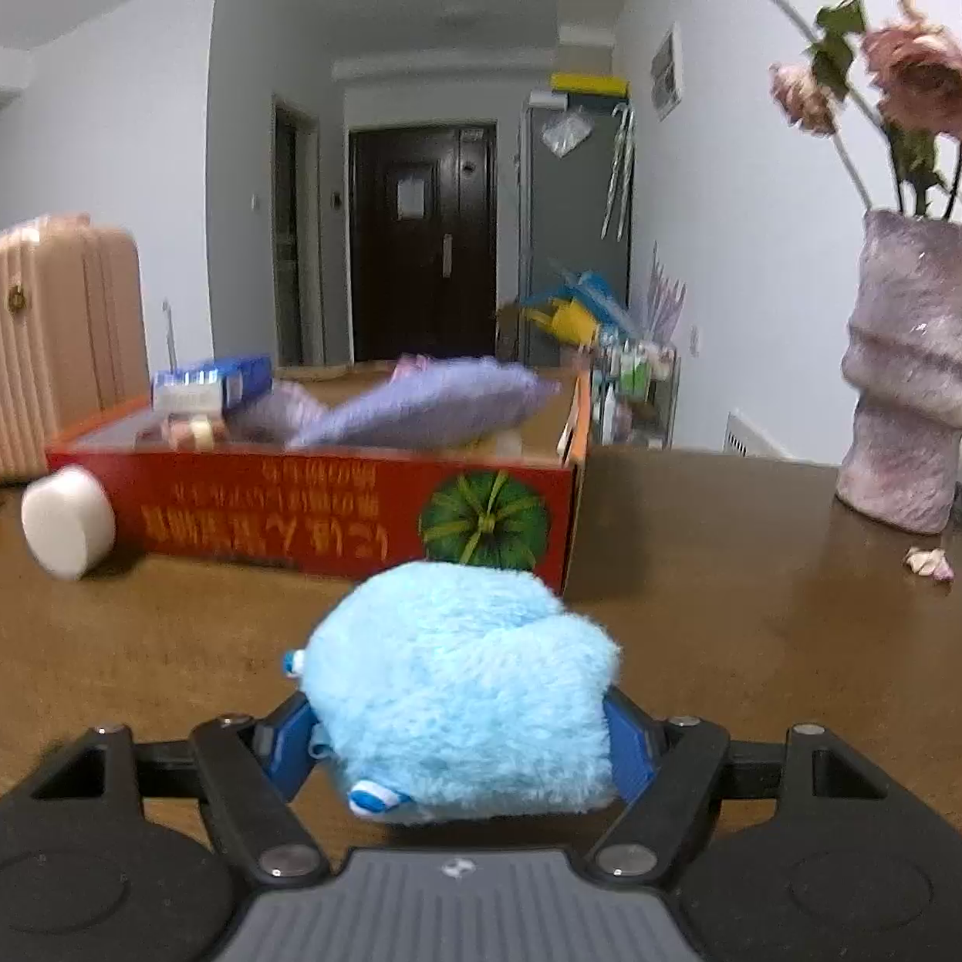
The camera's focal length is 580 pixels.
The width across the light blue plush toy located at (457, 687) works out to 6.9 centimeters.
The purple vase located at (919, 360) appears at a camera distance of 29.2 centimeters.
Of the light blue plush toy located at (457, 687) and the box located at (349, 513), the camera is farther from the box.
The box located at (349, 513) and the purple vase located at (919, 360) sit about 39.6 centimeters from each other.
